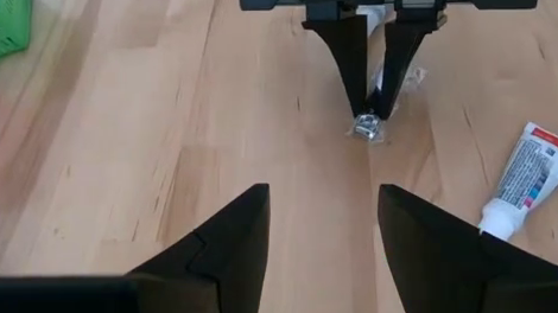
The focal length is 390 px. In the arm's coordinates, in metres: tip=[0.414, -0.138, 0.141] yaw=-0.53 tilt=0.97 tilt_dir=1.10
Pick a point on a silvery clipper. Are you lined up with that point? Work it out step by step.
Silvery clipper: at (366, 131)
Going straight down, the gripper lands at: (329, 309)
Error right in the image: about 0.033 m
Error up in the image: about 0.116 m
Image right, in the arm's axes = (cos(yaw), sin(yaw)) = (cos(-0.53), sin(-0.53)) = (0.863, -0.506)
Image up, in the arm's axes = (-sin(yaw), cos(yaw)) = (0.506, 0.863)
Move = error right * image right + error up * image up = 0.033 * (0.863, -0.506) + 0.116 * (0.506, 0.863) = (0.087, 0.083) m
Target = tip + move = (0.414, -0.138) + (0.087, 0.083) = (0.501, -0.055) m
Distance to move = sqrt(0.087^2 + 0.083^2) = 0.120 m
Lined up (within 0.02 m)? 0.120 >= 0.02, so no
